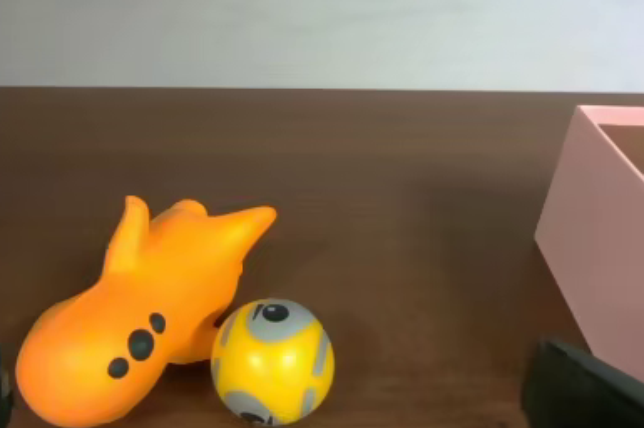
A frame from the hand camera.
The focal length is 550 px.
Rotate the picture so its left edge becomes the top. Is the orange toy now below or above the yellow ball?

above

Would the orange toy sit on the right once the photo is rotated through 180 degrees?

yes

